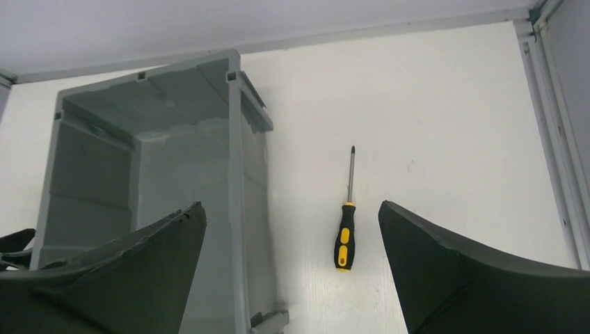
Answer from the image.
1. distance camera the bin at (236, 202)
Tell me briefly.
Roughly 0.338 meters from the viewpoint.
2. How far are point (153, 252) and the screwdriver at (344, 235) from each other? Tell me briefly.
Around 0.372 meters.
3. Tell me how far into the scene the screwdriver at (344, 235) sits, measured from the camera. Tell me briefly.
The camera is 0.439 meters from the screwdriver at (344, 235).
4. distance from camera to point (56, 45)? Tell me briefly.
0.623 meters, roughly.
